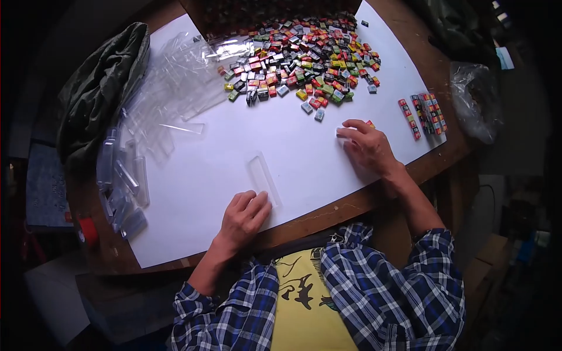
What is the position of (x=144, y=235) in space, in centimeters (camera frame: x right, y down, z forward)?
(-39.7, 16.6, 39.1)

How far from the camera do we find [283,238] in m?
0.403

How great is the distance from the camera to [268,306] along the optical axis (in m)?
0.204

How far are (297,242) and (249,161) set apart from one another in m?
0.214

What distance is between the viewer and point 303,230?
40.4 cm

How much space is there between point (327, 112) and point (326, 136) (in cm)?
5.8

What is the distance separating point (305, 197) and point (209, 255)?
9.78 inches

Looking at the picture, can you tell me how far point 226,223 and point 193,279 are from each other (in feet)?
0.522

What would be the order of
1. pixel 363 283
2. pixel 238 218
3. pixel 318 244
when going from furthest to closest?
pixel 318 244 > pixel 238 218 > pixel 363 283

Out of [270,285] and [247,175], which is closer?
[270,285]

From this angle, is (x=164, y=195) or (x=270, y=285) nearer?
(x=270, y=285)

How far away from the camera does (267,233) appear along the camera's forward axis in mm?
410

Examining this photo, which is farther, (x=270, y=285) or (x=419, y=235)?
(x=419, y=235)

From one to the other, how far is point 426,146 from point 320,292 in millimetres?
490

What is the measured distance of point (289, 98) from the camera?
0.397 m

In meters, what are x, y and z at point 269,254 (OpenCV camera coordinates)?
(-0.029, 0.176, 0.389)

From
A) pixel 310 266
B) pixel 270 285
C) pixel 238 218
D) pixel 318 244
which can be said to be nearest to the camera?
pixel 270 285

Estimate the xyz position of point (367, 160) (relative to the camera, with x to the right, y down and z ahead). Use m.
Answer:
(0.176, -0.036, 0.346)

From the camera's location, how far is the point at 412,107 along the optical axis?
0.398 meters

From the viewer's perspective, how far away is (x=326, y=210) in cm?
40.4

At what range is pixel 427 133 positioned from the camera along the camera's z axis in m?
0.400

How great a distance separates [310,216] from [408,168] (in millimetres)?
304

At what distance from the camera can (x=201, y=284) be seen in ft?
1.012
